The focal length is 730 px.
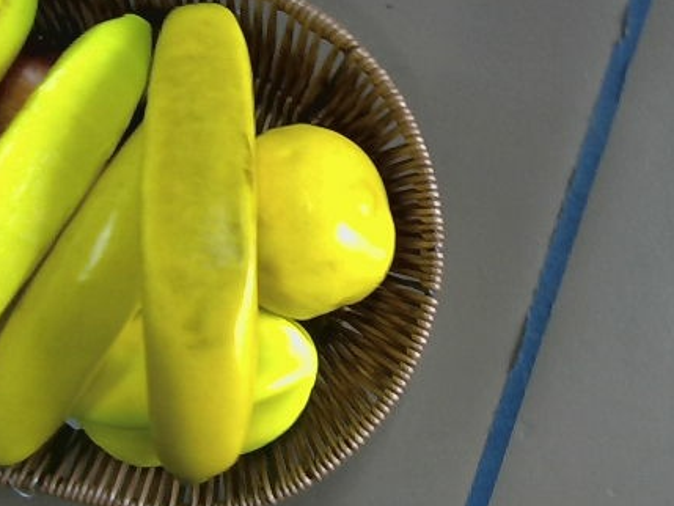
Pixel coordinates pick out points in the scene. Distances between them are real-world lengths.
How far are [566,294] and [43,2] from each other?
0.270 metres

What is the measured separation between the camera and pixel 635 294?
327mm

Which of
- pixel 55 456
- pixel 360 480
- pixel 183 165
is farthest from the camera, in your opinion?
pixel 360 480

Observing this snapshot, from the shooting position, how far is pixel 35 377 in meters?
0.263

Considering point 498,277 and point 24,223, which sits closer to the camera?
point 24,223

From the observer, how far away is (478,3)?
0.327 meters

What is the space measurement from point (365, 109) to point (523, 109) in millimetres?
78

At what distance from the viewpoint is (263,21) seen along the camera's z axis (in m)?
0.309

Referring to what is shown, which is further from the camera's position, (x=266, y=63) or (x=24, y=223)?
(x=266, y=63)

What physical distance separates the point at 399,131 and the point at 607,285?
123mm

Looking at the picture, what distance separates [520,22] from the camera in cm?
32.5

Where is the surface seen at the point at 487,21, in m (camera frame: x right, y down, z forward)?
(0.070, -0.107, 0.327)

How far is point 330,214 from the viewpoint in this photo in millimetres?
269

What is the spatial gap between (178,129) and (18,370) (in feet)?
0.332

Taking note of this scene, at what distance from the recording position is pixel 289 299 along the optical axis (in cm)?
27.6

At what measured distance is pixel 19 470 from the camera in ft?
1.056

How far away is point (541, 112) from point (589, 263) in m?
0.073

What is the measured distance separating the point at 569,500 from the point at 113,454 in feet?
0.669

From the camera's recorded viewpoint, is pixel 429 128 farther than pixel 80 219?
Yes

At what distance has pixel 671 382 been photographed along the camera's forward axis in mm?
328

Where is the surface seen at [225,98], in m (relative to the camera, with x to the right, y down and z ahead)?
(-0.038, -0.053, 0.250)

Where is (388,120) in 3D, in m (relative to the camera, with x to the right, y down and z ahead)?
(0.021, -0.055, 0.297)

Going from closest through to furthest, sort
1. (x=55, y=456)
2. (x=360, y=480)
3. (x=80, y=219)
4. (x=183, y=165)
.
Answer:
(x=183, y=165) → (x=80, y=219) → (x=55, y=456) → (x=360, y=480)
